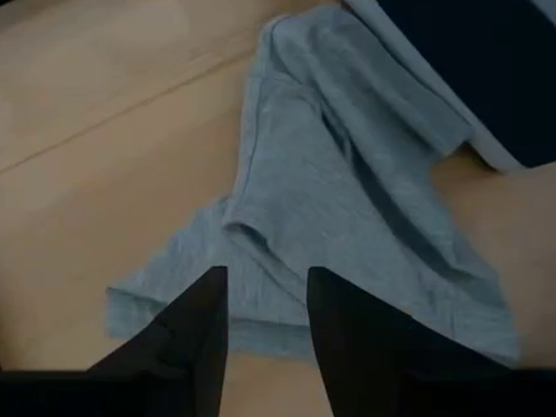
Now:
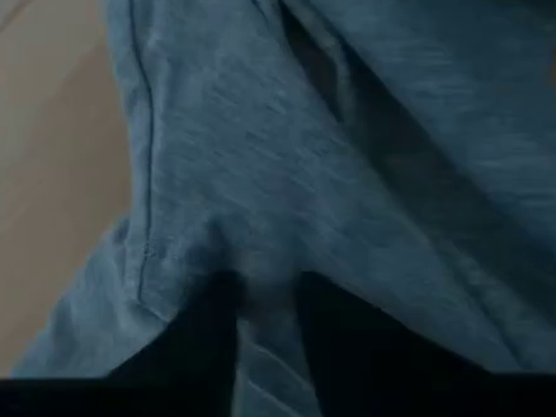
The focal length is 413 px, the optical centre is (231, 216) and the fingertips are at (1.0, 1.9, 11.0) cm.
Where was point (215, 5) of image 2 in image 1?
[294, 104]
